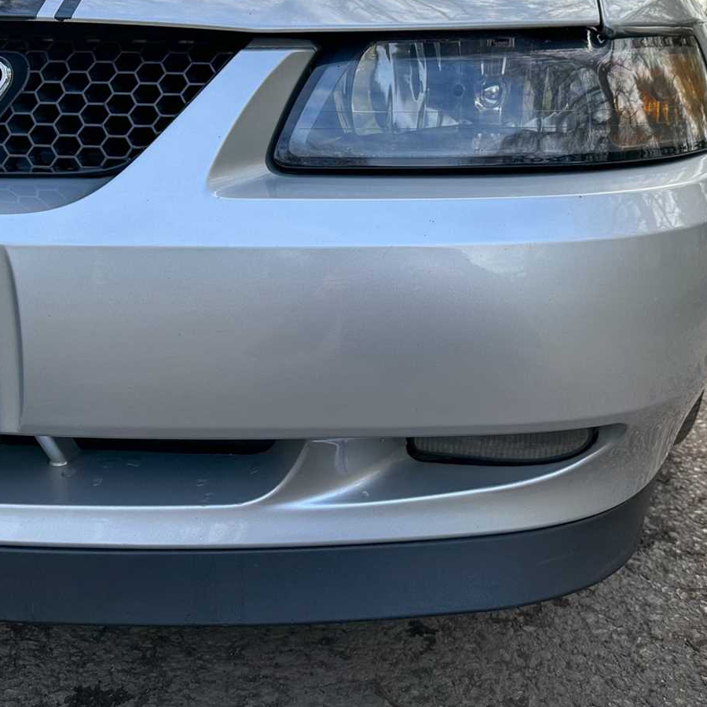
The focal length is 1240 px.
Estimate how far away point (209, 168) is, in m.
1.274
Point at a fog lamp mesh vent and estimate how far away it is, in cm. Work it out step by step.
Location: (503, 446)
Endpoints: (409, 451), (591, 444)
Size in pixels = sqrt((591 - 409)^2 + (451 - 444)^2) = 182 px
Real size ≈ 19.4 cm
Distance = focal length * real size / size in pixels = 1240 * 19.4 / 182 = 132.2 cm
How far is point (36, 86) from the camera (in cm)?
135.1
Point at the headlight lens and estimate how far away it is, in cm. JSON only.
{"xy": [503, 106], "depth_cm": 134.5}
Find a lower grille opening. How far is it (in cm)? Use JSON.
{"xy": [149, 444], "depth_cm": 135.9}
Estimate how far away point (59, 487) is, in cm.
129.9
